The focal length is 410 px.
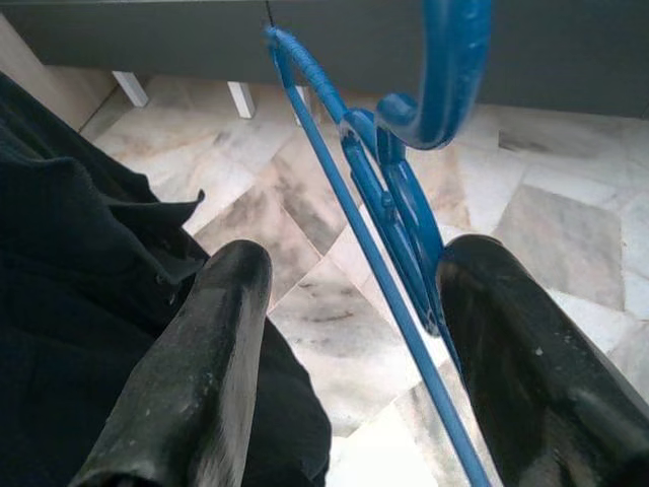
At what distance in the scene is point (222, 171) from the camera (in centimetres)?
110.6

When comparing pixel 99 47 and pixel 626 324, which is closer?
pixel 626 324

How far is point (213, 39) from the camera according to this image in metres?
0.891

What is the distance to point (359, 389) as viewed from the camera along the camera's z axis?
78.2cm

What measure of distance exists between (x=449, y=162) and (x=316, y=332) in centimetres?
54.6

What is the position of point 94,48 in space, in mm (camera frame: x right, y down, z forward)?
(-587, -506, 1019)

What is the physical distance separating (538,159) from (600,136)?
0.174 metres

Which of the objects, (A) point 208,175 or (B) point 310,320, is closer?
(B) point 310,320

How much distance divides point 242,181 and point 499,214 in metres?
0.648

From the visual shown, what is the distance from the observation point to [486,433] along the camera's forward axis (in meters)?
0.078

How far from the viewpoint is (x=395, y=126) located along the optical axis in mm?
71

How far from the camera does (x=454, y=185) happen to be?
3.256 feet

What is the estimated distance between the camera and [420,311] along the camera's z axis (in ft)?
0.415

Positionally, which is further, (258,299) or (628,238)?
(628,238)

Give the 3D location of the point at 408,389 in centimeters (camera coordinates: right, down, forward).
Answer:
(15.8, 27.1, 76.9)

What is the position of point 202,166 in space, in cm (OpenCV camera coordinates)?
(-34.3, -22.3, 112.9)

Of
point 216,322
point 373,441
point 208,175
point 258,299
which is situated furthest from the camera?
point 208,175

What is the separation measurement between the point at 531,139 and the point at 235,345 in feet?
3.764

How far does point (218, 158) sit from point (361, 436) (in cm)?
80.4

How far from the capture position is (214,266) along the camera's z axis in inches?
3.39

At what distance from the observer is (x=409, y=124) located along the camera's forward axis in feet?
0.219

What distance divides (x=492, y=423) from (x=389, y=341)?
2.527ft

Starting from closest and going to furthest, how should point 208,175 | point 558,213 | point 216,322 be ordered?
1. point 216,322
2. point 558,213
3. point 208,175
